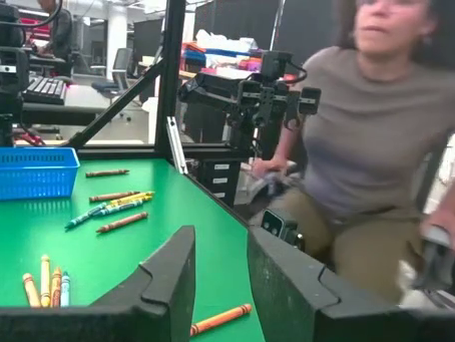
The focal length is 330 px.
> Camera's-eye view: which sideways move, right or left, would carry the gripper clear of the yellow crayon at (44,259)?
right
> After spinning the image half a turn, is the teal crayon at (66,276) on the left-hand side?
no
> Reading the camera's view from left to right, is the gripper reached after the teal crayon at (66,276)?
yes
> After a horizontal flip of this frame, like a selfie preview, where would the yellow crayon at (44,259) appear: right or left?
right
